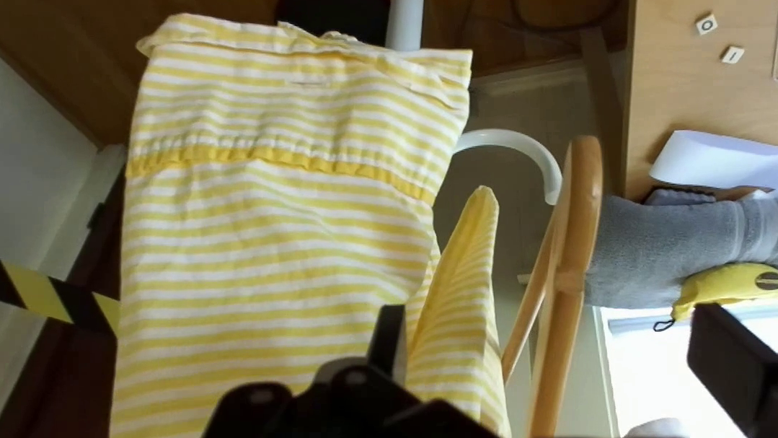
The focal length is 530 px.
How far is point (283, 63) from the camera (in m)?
0.26
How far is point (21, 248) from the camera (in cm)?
151.0
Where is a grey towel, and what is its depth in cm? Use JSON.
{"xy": [660, 243], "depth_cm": 79.8}
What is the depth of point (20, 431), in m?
1.28
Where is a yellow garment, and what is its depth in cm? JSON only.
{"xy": [295, 133], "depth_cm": 23.8}
